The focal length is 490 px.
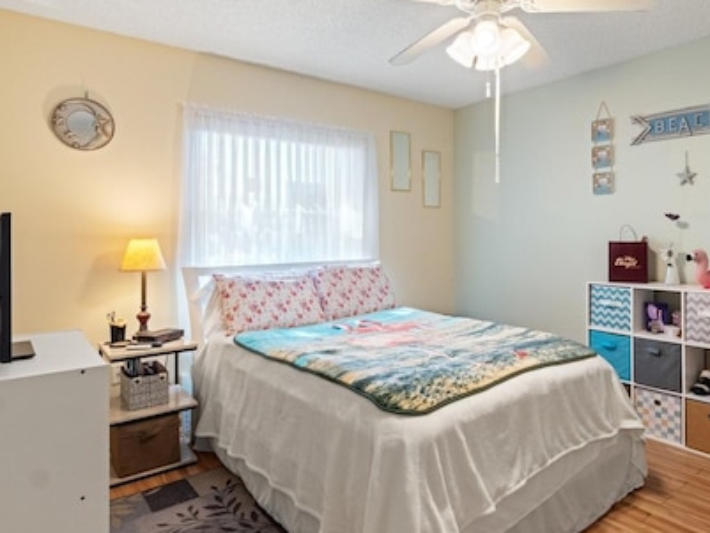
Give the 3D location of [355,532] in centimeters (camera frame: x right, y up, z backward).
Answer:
(2, -90, -178)

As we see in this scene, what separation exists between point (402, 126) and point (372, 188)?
2.32 feet

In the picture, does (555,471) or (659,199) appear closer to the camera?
(555,471)

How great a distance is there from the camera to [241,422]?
8.69ft

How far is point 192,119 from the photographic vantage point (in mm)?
3491

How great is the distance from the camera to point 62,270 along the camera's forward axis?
3.20 meters

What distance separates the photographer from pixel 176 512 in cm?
255

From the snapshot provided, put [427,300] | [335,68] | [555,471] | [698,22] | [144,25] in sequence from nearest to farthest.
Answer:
[555,471], [698,22], [144,25], [335,68], [427,300]

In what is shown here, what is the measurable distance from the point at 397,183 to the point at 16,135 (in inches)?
106

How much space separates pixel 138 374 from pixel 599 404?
2.49m

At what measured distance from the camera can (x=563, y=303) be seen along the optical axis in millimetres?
3817

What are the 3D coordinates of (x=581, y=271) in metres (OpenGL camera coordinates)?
(1.78, -0.04, -3.66)

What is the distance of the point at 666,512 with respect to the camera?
2.21m

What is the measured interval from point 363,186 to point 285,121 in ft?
2.77

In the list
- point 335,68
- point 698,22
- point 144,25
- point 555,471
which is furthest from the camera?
point 335,68

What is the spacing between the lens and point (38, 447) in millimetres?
1303

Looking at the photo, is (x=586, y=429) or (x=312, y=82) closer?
(x=586, y=429)

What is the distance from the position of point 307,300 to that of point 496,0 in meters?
2.21

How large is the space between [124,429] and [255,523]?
3.12ft

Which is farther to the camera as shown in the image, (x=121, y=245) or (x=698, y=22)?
(x=121, y=245)

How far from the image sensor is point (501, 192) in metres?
4.32

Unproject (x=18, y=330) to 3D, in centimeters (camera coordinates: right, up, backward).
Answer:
(-188, -35, -317)

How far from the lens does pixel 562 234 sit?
12.4 ft
